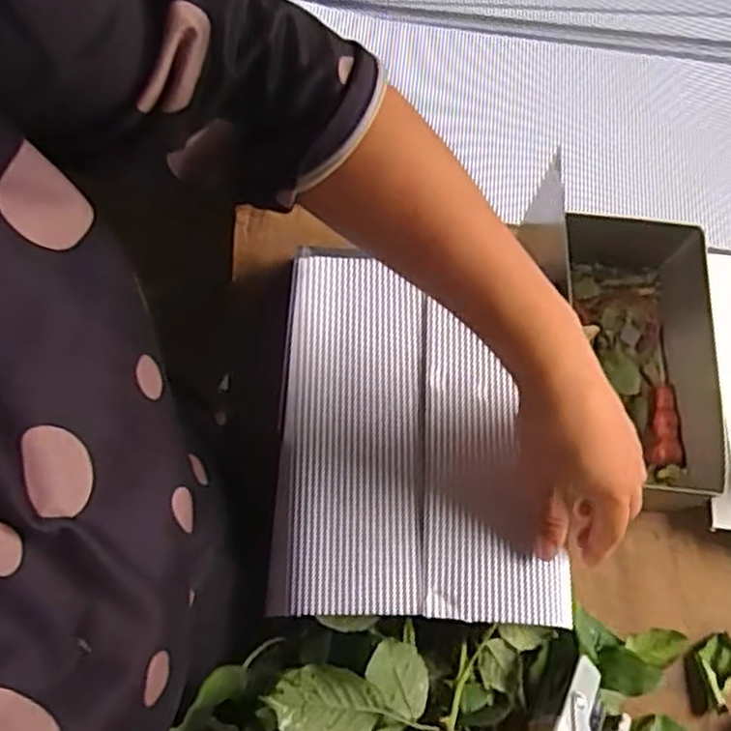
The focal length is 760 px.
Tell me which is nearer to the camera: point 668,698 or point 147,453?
point 147,453

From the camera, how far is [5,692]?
23.6cm

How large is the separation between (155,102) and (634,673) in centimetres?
37.5

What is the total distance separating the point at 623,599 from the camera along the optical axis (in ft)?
1.84

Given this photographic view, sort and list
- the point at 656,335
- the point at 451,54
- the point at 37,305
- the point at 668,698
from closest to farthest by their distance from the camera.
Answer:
the point at 37,305, the point at 668,698, the point at 656,335, the point at 451,54

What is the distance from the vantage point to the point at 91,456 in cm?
28.5

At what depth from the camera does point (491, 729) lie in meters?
0.39

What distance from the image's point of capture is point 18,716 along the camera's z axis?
23.4 cm

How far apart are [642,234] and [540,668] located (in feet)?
1.13

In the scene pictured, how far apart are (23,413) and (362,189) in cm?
16.6

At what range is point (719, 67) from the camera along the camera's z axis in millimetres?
755

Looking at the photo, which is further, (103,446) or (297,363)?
(297,363)

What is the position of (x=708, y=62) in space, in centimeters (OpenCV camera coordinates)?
(33.8, -29.9, 75.4)

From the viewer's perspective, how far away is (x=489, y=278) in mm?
342

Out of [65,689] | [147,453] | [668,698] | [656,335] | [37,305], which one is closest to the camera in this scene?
[65,689]

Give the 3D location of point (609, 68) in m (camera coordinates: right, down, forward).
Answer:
(0.242, -0.295, 0.757)

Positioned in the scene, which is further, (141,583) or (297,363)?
(297,363)

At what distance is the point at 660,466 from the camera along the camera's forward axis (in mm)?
568

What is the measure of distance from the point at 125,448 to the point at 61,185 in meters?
0.10

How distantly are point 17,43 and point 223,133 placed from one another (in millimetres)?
92

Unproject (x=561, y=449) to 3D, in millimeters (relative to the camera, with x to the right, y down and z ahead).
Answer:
(94, 40, 366)

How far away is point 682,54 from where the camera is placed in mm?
755

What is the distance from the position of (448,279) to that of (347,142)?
0.08 metres
